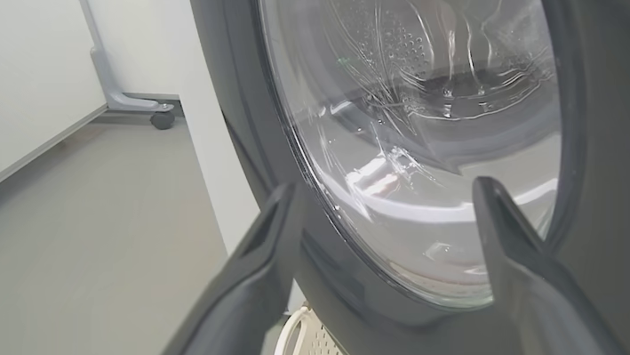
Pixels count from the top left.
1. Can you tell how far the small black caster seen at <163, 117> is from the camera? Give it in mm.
Looks like 1321 mm.
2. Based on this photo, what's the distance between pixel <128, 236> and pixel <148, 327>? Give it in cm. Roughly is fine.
About 25 cm.
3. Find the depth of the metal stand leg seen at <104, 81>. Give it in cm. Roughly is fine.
Around 129 cm.
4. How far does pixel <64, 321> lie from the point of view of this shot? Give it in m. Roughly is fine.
It's roughly 0.80 m from the lens.
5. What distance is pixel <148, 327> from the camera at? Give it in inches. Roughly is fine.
Pixel <148, 327> sits about 30 in away.
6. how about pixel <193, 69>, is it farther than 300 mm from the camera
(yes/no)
Yes
